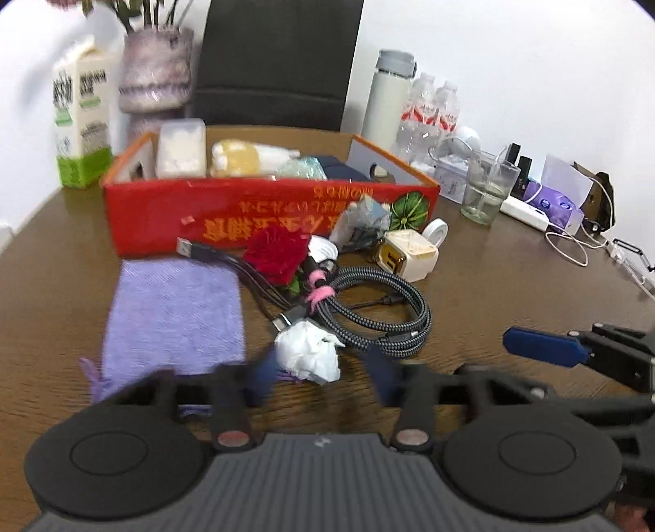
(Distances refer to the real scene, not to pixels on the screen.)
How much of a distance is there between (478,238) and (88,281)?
0.457 metres

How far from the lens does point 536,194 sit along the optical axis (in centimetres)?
52.1

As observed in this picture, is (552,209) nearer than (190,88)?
No

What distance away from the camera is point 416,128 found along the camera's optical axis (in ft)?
1.910

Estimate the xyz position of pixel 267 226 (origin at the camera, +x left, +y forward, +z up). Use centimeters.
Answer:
(4.9, 25.9, 4.1)

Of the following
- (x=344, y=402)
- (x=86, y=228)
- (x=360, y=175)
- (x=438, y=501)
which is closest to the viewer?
(x=438, y=501)

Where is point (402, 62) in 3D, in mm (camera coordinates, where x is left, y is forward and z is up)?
(-127, 398, 345)

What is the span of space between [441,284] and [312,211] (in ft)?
0.457

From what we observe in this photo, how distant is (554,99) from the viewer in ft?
2.062

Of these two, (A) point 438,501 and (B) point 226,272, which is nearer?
(A) point 438,501

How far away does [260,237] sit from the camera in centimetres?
23.0

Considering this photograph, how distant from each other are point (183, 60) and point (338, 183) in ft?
1.208

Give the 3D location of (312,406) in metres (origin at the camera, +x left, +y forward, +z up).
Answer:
(0.007, 0.158, -0.073)

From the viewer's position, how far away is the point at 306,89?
1.420ft

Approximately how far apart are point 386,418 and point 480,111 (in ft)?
2.546

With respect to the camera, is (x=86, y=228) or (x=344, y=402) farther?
(x=86, y=228)

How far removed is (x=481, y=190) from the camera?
0.414 m

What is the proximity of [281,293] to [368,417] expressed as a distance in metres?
0.104

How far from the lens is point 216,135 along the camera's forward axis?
383 mm

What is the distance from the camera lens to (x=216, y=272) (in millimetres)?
226

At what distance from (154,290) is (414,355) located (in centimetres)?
19.2

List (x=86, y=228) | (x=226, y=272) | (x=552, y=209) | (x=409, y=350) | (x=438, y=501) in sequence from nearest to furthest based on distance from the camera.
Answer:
(x=438, y=501)
(x=409, y=350)
(x=226, y=272)
(x=86, y=228)
(x=552, y=209)

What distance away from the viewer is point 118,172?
219 millimetres
